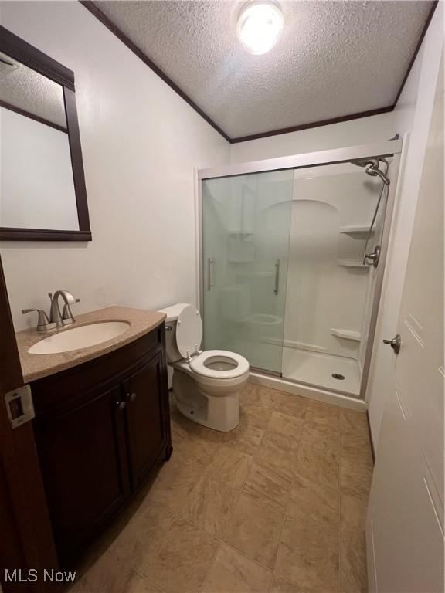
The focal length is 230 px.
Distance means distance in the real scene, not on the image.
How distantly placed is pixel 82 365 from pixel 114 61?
5.48 feet

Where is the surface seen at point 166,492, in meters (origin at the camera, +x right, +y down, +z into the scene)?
(-0.30, 1.06, 1.26)

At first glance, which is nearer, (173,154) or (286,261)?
(173,154)

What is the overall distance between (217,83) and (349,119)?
1.25 metres

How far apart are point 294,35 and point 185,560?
2.71 meters

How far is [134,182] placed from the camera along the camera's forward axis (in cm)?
152

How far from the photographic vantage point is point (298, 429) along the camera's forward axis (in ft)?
5.50

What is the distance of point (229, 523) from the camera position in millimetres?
1119

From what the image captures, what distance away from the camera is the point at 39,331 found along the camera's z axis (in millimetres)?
1054

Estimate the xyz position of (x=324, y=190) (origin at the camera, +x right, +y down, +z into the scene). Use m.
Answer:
(1.07, -1.11, 2.44)

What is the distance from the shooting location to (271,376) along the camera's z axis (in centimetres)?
224

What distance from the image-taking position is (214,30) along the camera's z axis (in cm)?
130

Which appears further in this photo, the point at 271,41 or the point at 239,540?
the point at 271,41

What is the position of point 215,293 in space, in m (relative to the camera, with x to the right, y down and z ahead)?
(-0.07, -0.03, 2.43)

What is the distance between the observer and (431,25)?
1.19m

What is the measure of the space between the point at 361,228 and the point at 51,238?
8.12 feet

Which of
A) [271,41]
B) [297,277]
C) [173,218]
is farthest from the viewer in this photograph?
[297,277]

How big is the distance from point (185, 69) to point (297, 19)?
75 cm

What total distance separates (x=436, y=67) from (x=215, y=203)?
1587mm

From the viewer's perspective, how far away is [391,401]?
0.88 meters

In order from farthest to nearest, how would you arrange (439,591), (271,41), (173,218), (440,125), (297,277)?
1. (297,277)
2. (173,218)
3. (271,41)
4. (440,125)
5. (439,591)

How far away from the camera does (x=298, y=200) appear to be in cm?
259

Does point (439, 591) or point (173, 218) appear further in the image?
point (173, 218)
